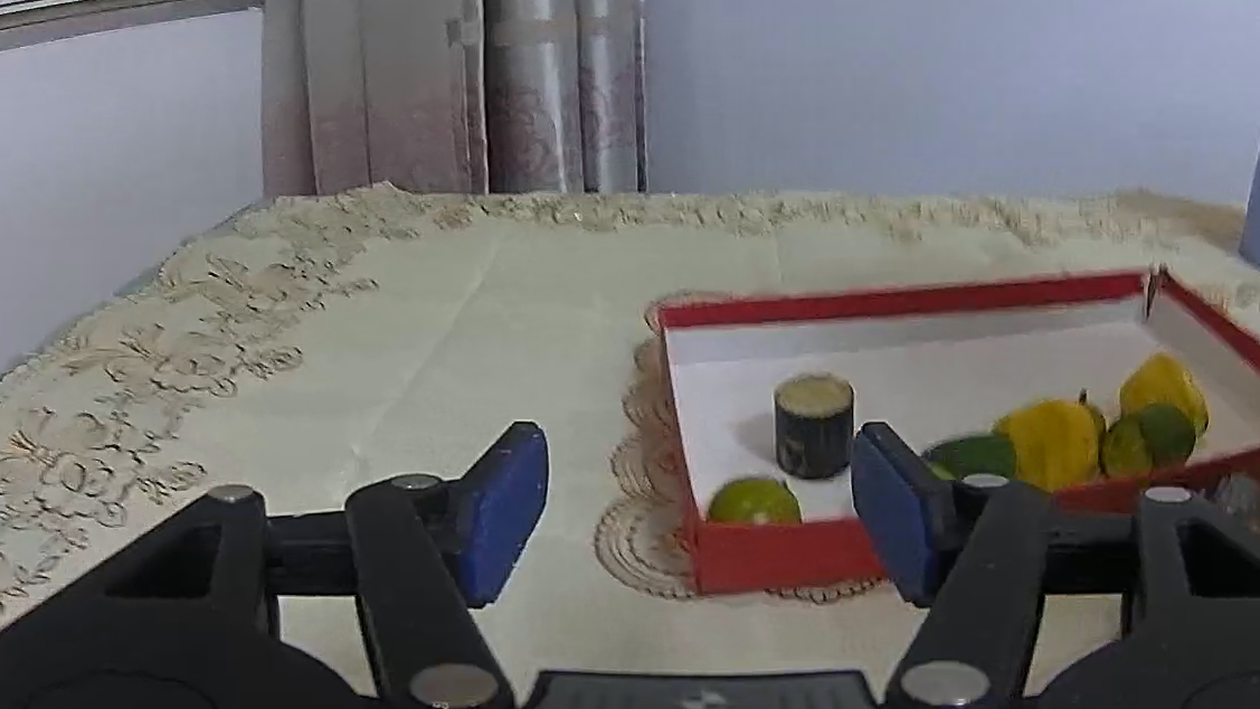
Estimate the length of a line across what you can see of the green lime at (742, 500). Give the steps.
Real size ~ 3.1 cm
Opposite edges: (710, 500), (797, 500)
Size in pixels = 797 - 710 = 87 px
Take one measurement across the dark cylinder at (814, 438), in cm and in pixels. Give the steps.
Real size ~ 4.6 cm
Opposite edges: (814, 374), (814, 480)
Size in pixels = 480 - 374 = 106 px
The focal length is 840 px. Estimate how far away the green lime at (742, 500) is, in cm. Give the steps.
Depth = focal length * real size / size in pixels = 840 * 3.1 / 87 = 29.9 cm
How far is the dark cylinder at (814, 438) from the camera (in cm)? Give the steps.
Depth = focal length * real size / size in pixels = 840 * 4.6 / 106 = 36.5 cm
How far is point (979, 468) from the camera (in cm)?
30.8
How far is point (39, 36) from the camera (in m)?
0.67
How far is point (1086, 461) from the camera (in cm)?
31.7
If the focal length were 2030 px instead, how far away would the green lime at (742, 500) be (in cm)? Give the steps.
Depth = focal length * real size / size in pixels = 2030 * 3.1 / 87 = 72.3 cm
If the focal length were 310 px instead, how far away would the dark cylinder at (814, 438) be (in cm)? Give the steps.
Depth = focal length * real size / size in pixels = 310 * 4.6 / 106 = 13.5 cm
